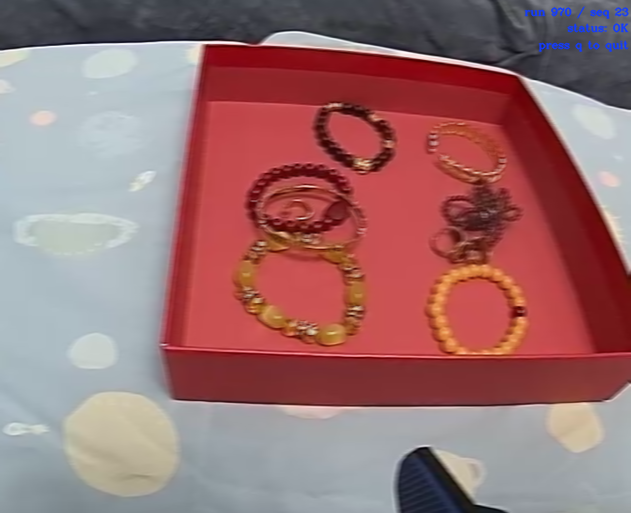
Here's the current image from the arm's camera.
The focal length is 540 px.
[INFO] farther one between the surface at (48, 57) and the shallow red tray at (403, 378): The surface at (48, 57)
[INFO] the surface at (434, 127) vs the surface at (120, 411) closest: The surface at (120, 411)
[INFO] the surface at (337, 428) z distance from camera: 239 millimeters
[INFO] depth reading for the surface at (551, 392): 250 millimeters
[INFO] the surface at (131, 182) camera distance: 324 millimeters
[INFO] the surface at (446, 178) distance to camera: 365 millimeters
